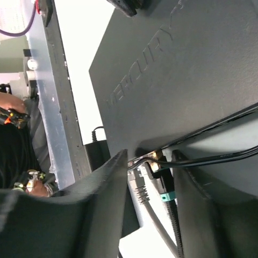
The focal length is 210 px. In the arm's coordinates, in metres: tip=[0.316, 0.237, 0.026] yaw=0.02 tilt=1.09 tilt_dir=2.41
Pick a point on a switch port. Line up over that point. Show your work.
Switch port: at (150, 157)
Going straight down, the gripper lands at: (150, 154)
Gap right in the image ≈ 0.009 m
Gap up in the image ≈ 0.002 m
Image right, in the arm's axes = (cos(yaw), sin(yaw)) = (cos(0.02), sin(0.02)) = (1.000, 0.020)
Image up, in the arm's axes = (-sin(yaw), cos(yaw)) = (-0.020, 1.000)
Move = gap right * image right + gap up * image up = 0.009 * (1.000, 0.020) + 0.002 * (-0.020, 1.000) = (0.009, 0.002) m
Goal = tip + move = (0.316, 0.237) + (0.009, 0.002) = (0.325, 0.239) m
Length of the move = sqrt(0.009^2 + 0.002^2) = 0.009 m
Lined up to begin with (within 0.02 m)? 0.009 < 0.02, so yes
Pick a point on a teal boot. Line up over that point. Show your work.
Teal boot: at (167, 197)
Going straight down, the gripper lands at: (150, 154)
Gap right in the image ≈ 0.017 m
Gap up in the image ≈ -0.026 m
Image right, in the arm's axes = (cos(yaw), sin(yaw)) = (cos(0.02), sin(0.02)) = (1.000, 0.020)
Image up, in the arm's axes = (-sin(yaw), cos(yaw)) = (-0.020, 1.000)
Move = gap right * image right + gap up * image up = 0.017 * (1.000, 0.020) + (-0.026) * (-0.020, 1.000) = (0.018, -0.026) m
Goal = tip + move = (0.316, 0.237) + (0.018, -0.026) = (0.334, 0.211) m
Length of the move = sqrt(0.018^2 + (-0.026)^2) = 0.032 m
Lined up to begin with (within 0.02 m)? 0.032 >= 0.02, so no
